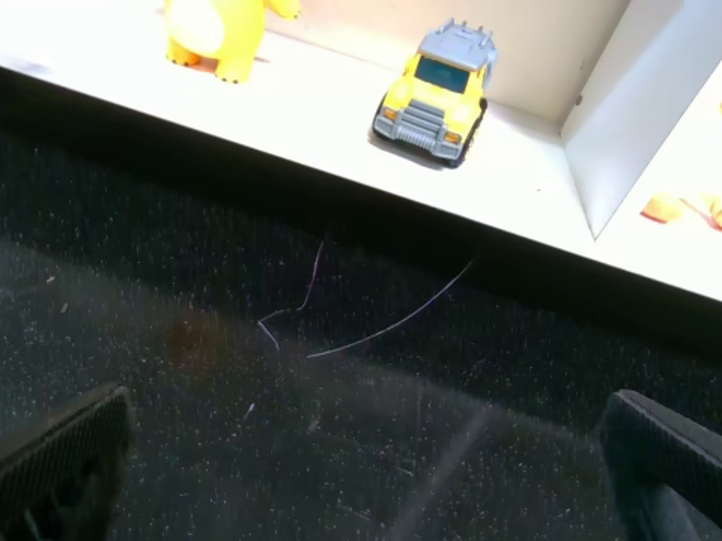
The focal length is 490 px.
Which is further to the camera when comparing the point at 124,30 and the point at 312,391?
the point at 124,30

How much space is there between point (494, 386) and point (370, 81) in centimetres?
26.5

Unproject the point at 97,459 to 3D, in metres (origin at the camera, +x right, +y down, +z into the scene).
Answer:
(-0.047, 0.034, 0.085)

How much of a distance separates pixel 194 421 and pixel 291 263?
0.464 feet

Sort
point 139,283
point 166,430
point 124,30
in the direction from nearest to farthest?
point 166,430 < point 139,283 < point 124,30

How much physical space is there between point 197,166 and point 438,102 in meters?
0.221

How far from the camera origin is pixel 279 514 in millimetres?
216

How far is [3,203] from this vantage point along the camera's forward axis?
1.053 ft

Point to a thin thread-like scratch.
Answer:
(385, 329)

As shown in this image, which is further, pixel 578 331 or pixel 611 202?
pixel 578 331

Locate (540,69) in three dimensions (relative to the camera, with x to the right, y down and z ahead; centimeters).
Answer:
(15.5, -17.4, 42.9)

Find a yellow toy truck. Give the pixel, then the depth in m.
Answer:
(438, 92), 0.310 m

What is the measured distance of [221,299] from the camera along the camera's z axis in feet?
1.006

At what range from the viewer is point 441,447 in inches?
10.48

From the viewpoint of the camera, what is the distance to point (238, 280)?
324 millimetres

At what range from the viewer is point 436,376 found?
11.97 inches

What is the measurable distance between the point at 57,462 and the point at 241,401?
186 mm

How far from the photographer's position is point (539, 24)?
1.341 feet

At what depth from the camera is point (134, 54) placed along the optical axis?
13.32 inches
